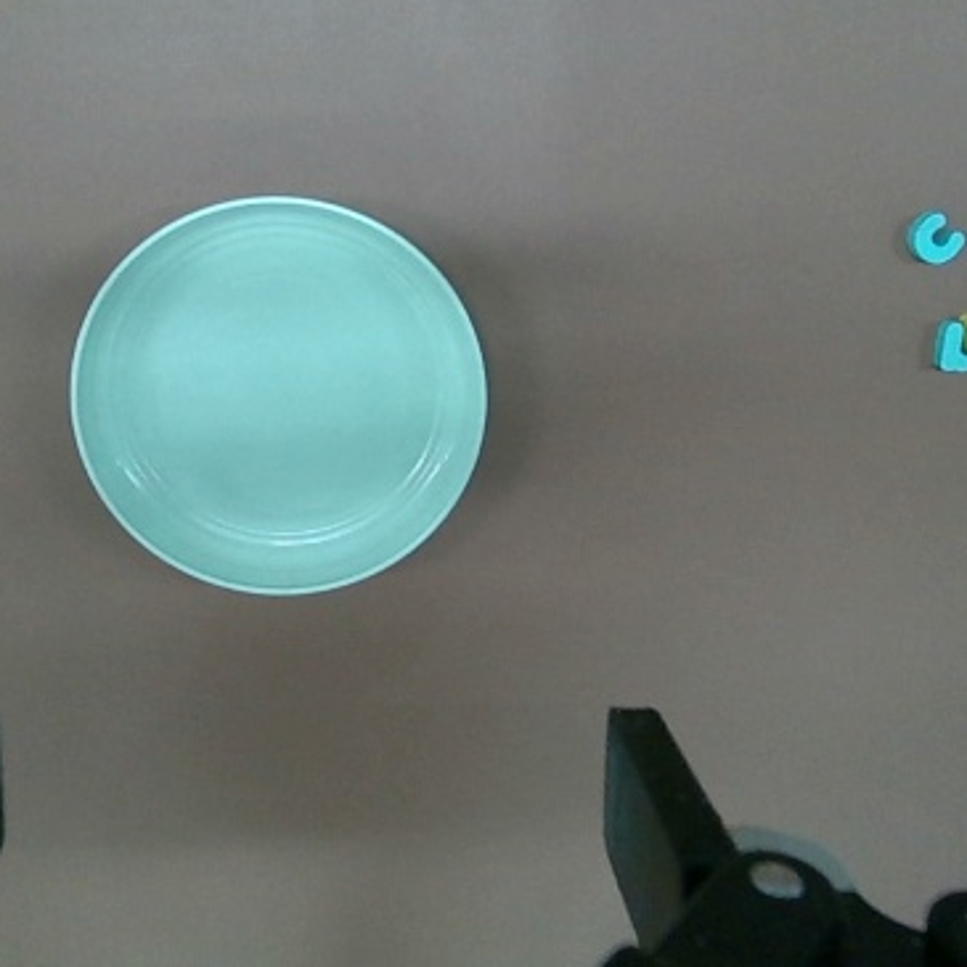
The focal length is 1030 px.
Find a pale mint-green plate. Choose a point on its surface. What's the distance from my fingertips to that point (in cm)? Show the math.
Where the fingertips would meet: pixel (306, 730), depth ~ 16.4 cm
Pale mint-green plate: pixel (276, 385), depth ~ 51.0 cm
Ahead = object depth - fingertip depth = 51.0 - 16.4 = 34.6 cm
Right of the fingertips ~ -3.6 cm
Down from the fingertips ~ -4.1 cm
Total distance = sqrt(ahead**2 + right**2 + down**2) = sqrt(34.6**2 + (-3.6)**2 + (-4.1)**2) = 35.0 cm
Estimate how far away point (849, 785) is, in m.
0.58
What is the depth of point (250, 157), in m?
0.49
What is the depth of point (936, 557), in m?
0.55
